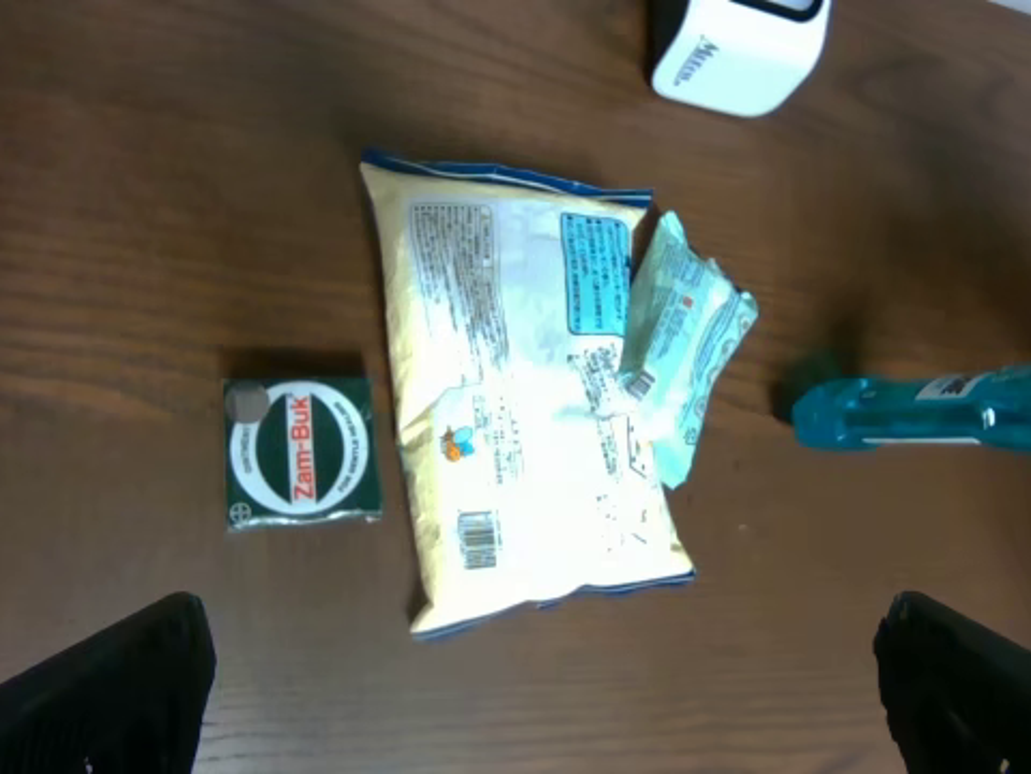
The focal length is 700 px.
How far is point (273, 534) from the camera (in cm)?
30.7
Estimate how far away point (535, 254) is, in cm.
29.6
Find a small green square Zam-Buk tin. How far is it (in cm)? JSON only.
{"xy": [301, 420], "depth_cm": 29.4}
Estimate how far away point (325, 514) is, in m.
0.29
